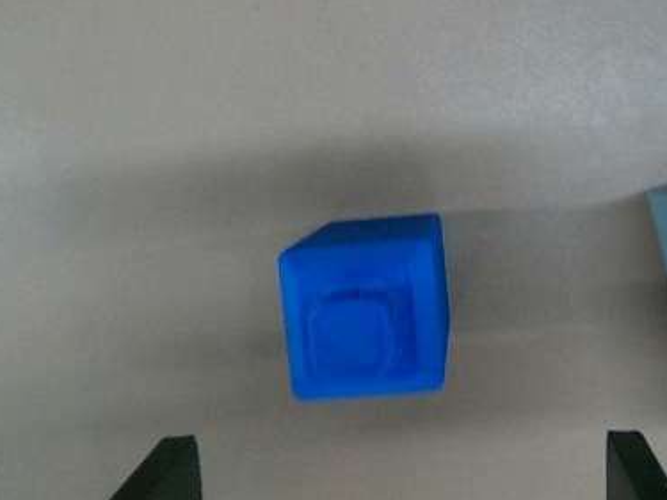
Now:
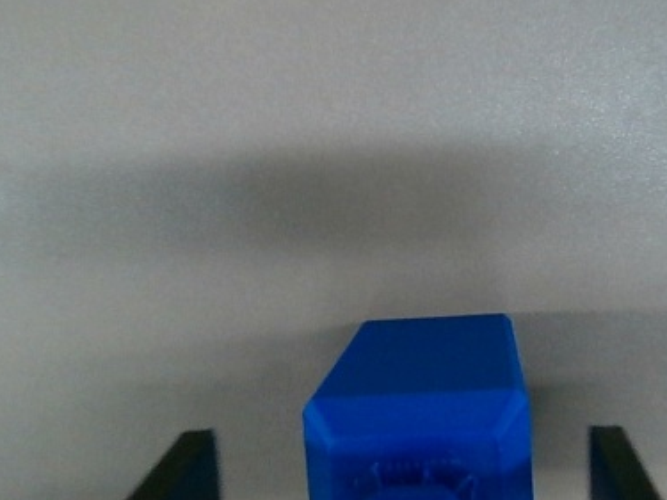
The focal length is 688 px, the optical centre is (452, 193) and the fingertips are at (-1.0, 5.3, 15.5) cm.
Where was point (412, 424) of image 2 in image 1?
[351, 265]
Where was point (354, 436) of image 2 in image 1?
[312, 271]
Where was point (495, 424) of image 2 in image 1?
[408, 261]
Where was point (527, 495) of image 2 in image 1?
[439, 318]
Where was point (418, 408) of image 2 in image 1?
[356, 255]
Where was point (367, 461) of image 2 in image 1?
[321, 287]
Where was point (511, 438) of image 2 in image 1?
[418, 268]
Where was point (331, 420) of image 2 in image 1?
[296, 262]
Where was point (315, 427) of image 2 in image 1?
[286, 267]
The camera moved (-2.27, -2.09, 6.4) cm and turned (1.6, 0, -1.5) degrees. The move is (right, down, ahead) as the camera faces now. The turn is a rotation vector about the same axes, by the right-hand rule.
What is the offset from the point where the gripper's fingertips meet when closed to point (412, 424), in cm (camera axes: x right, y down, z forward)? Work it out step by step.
Match in image 1: (351, 265)
Lens distortion: small
Without the rotation = (351, 265) rotated by (-1.6, 0, 1.5) degrees = (349, 282)
Shift in y = 282 - 424 = -142 px
Pixels from centre = 282 - 193 = 89 px
Depth = (focal length · move down - pixels from centre · move ahead) / shift = (688 · (-2.09) - 89 · 6.4) / (-142) = (-1437.92 - 569.6) / (-142) = -2007.52 / (-142) = 14.1 cm
Right of the camera = (x - centre x) · depth / focal length = (412 - 452) · 14.1 / 688 = -0.8 cm
Down from the camera = (y - centre y) · depth / focal length = (424 - 193) · 14.1 / 688 = 4.7 cm
Offset = (right, down, depth) - fingertips = (-0.8, 4.7, 14.1) - (-1.0, 5.3, 15.5) = (0.2, -0.6, -1.4) cm
Between the fingers? yes
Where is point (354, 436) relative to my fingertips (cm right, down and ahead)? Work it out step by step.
Match in image 1: (312, 271)
Lens distortion: small
Without the rotation = (312, 271) rotated by (-1.6, 0, 1.5) degrees = (309, 287)
Shift in y = 287 - 436 = -149 px
Pixels from centre = 287 - 193 = 94 px
Depth = (focal length · move down - pixels from centre · move ahead) / shift = (688 · (-2.09) - 94 · 6.4) / (-149) = (-1437.92 - 601.6) / (-149) = -2039.52 / (-149) = 13.7 cm
Right of the camera = (x - centre x) · depth / focal length = (354 - 452) · 13.7 / 688 = -2.0 cm
Down from the camera = (y - centre y) · depth / focal length = (436 - 193) · 13.7 / 688 = 4.8 cm
Offset = (right, down, depth) - fingertips = (-2.0, 4.8, 13.7) - (-1.0, 5.3, 15.5) = (-1.0, -0.5, -1.8) cm
Between the fingers? yes
